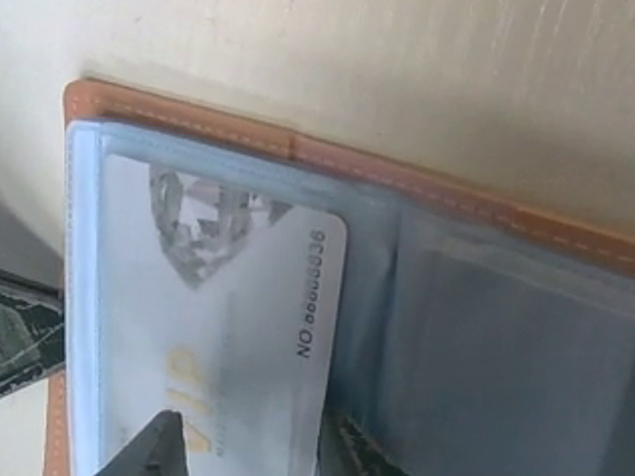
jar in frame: false
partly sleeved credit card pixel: (218, 304)
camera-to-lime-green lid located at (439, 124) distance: no lime-green lid visible
